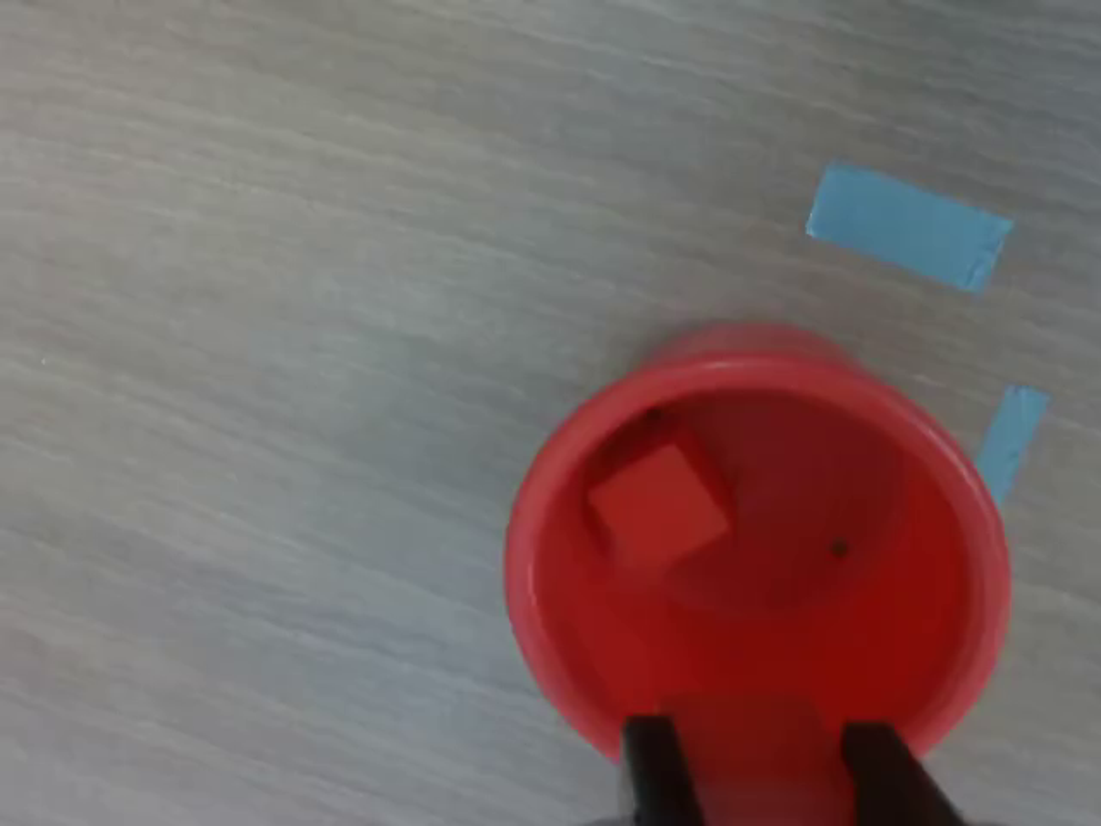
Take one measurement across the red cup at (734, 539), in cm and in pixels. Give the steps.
Physical span ≈ 9.2 cm
Endpoints: (507, 543), (1004, 535)
Span in pixels = √((1004 - 507)² + (543 - 535)²) = 497 px
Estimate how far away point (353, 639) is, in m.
0.310
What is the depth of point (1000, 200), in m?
0.243
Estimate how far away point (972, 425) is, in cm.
25.9
